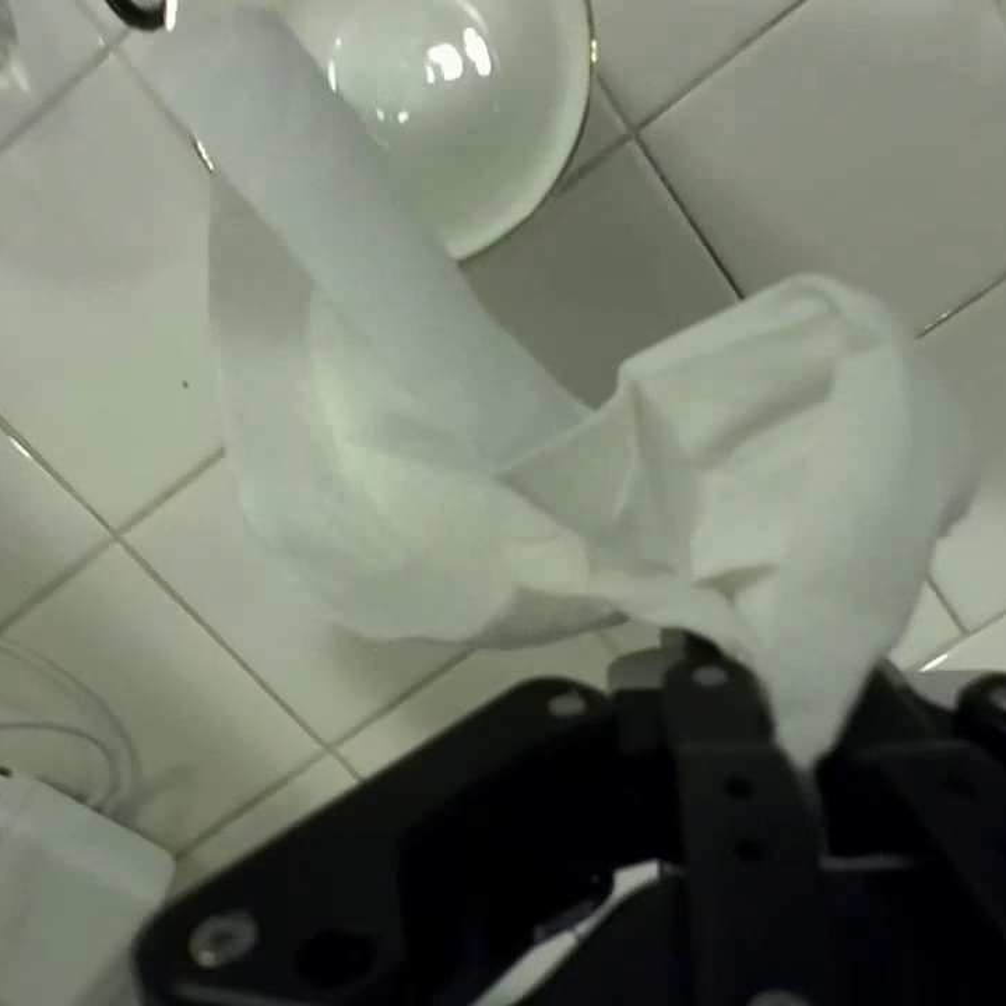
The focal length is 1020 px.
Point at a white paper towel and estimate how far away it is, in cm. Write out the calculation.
Position in the image: (730, 507)
Opposite edges: (211, 274), (913, 606)
Apparent size = sqrt((913 - 211)^2 + (606 - 274)^2) = 777 px
Real size ≈ 11.6 cm
Distance from the camera = focal length * real size / apparent size = 1020 * 11.6 / 777 = 15.2 cm
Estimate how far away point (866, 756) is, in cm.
10.6
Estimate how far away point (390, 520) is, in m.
0.168
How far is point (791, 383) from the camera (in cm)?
15.5
